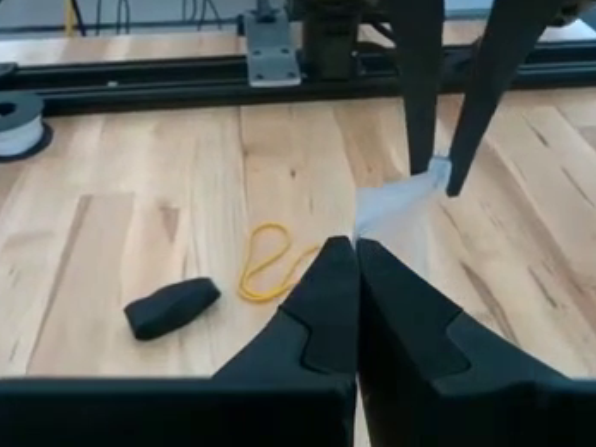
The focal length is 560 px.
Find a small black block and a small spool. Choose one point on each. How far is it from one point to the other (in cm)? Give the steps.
Small black block: at (169, 310), depth ≈ 33.5 cm
Small spool: at (9, 126), depth ≈ 47.4 cm
Difference in the image plane ≈ 21.0 cm
Depth difference = 47.4 - 33.5 = 13.9 cm
Straight-line distance = √(difference in the image plane² + depth difference²) = √(21.0² + 13.9²) = 25.2 cm
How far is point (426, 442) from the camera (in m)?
0.062
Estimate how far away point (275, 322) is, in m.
0.070
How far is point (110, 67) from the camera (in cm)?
57.7
